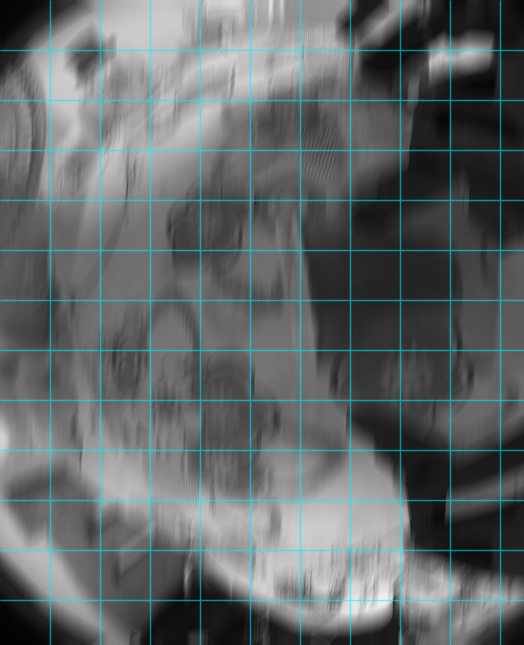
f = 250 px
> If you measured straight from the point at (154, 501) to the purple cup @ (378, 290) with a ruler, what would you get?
27.2 cm
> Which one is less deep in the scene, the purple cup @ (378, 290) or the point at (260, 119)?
the purple cup @ (378, 290)
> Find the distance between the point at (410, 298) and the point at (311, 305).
4.1 cm
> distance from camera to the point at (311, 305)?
8.7 cm
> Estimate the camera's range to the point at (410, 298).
8.9 cm
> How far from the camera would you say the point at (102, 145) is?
22.9 cm
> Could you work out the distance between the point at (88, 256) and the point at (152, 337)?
13.1 cm
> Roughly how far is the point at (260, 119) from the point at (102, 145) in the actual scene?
27.0 cm
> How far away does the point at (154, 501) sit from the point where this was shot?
17.7 cm
